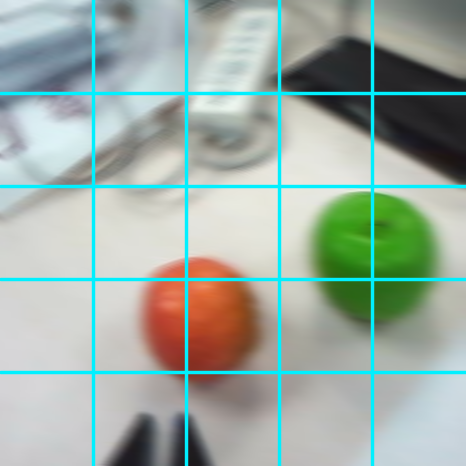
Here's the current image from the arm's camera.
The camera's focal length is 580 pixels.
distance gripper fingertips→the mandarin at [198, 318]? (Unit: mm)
237 millimetres
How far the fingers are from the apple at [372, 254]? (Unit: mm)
264 millimetres
